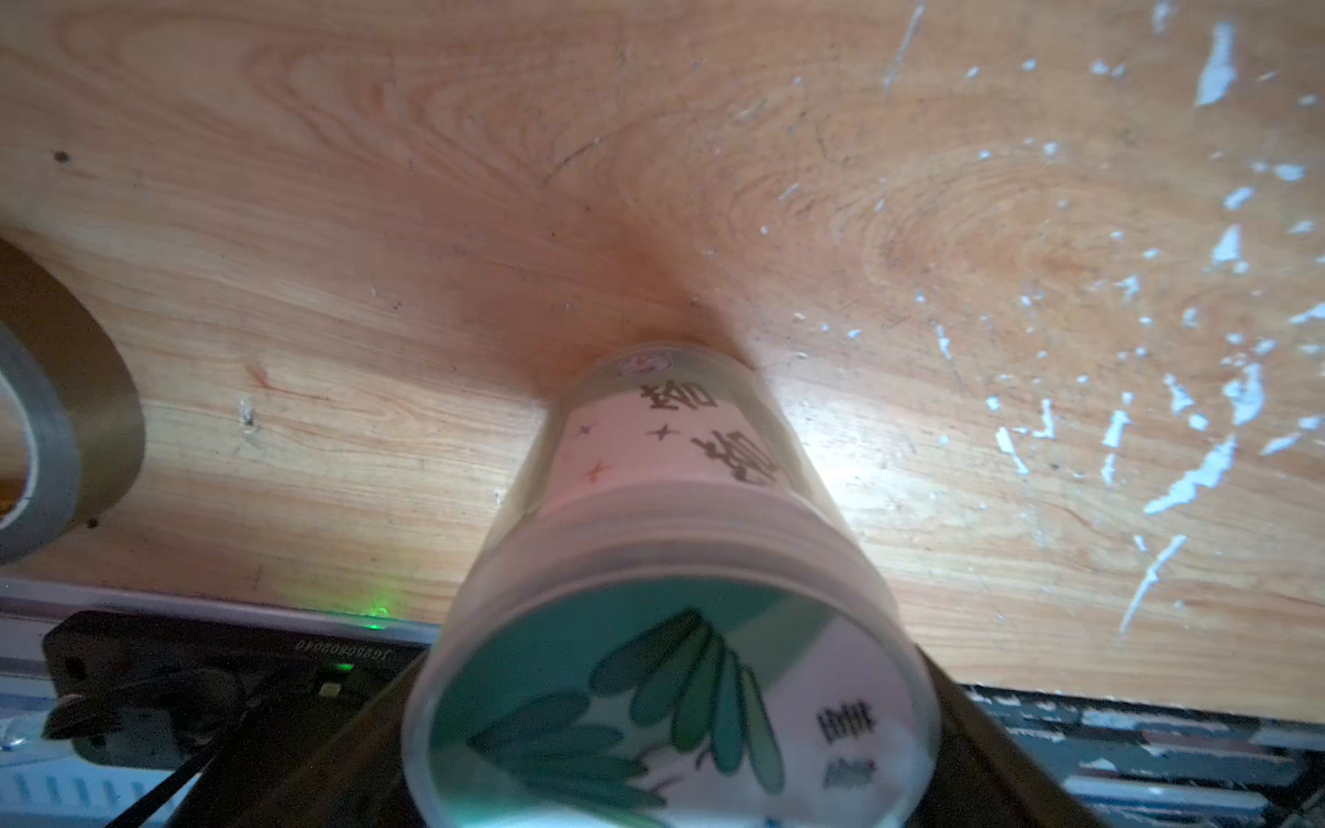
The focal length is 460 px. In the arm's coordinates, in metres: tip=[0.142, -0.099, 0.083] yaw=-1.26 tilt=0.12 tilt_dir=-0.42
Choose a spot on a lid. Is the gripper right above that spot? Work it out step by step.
Lid: at (667, 526)
Going straight down, the gripper lands at: (652, 470)
Offset right in the picture ≈ -0.001 m
Offset up in the picture ≈ 0.048 m (measured parallel to the ground, though from here the point appears below the landing spot)
Picture right, in the arm's axes = (cos(yaw), sin(yaw)) = (cos(-1.26), sin(-1.26)) = (0.306, -0.952)
Picture up, in the arm's axes = (-sin(yaw), cos(yaw)) = (0.952, 0.306)
Move = offset right × picture right + offset up × picture up = -0.001 × (0.306, -0.952) + 0.048 × (0.952, 0.306) = (0.045, 0.016) m
New position = tip + move = (0.142, -0.099) + (0.045, 0.016) = (0.187, -0.083) m
Length of the move = √(0.045² + 0.016²) = 0.048 m
Lined up (within 0.02 m)? 0.048 ≥ 0.02, so no
